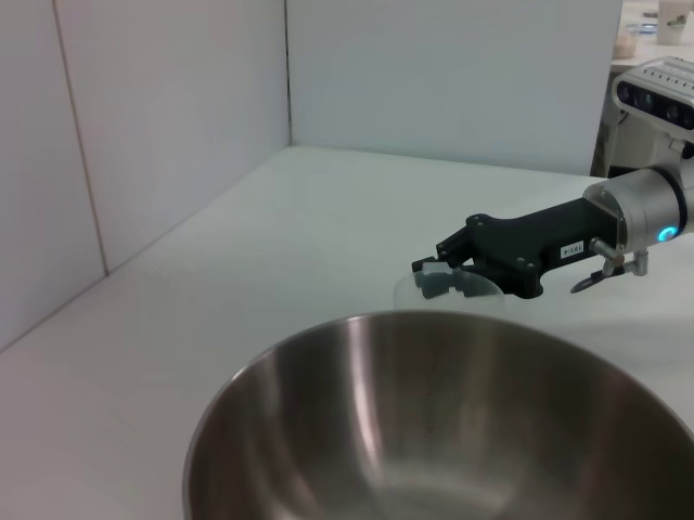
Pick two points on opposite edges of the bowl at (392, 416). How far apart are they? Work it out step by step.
Real span ≈ 23.7 cm
Opposite edges: (204, 415), (673, 415)
Apparent span = 673 - 204 = 469 px
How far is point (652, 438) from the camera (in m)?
0.344
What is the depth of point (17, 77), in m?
0.468
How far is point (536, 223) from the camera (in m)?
0.460
